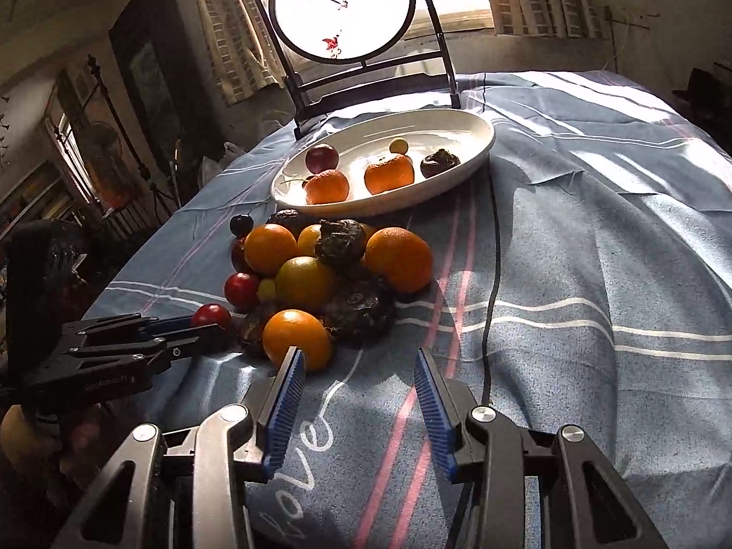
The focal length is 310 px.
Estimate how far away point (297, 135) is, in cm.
62.5
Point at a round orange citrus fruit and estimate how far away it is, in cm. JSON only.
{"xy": [270, 245], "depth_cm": 20.7}
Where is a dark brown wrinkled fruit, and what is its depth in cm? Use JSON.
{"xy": [435, 164], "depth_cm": 26.1}
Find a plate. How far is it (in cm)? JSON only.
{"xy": [460, 131], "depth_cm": 33.2}
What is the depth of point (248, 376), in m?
0.158
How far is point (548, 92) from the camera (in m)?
0.450
